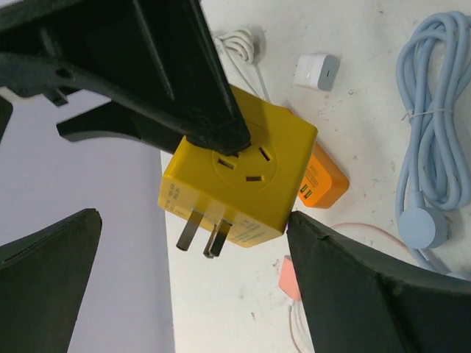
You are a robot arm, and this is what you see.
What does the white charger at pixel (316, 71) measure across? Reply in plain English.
The white charger at pixel (316, 71) has a width of 0.049 m.
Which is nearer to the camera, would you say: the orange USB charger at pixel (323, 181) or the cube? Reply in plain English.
Of the two, the orange USB charger at pixel (323, 181) and the cube, the one nearest the camera is the cube.
